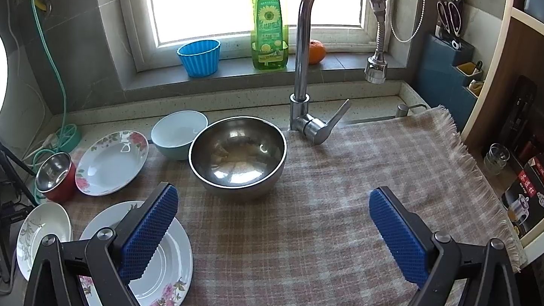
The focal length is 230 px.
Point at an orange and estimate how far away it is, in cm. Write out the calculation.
Position in the image: (316, 51)
Endpoints: (317, 63), (318, 40)
Size in the image = √((318 − 317)² + (63 − 40)²) = 23 px
Real size ≈ 5.9 cm
Distance = focal length × real size ÷ size in the image = 230 × 5.9 ÷ 23 = 59.0 cm
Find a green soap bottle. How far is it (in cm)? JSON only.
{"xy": [270, 28], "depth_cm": 49.7}
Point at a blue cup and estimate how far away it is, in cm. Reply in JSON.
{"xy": [198, 55], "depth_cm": 50.8}
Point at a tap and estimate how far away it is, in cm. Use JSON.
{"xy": [313, 128], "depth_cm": 41.1}
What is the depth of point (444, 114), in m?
0.43
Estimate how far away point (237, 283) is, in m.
0.24
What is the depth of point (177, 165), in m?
0.40
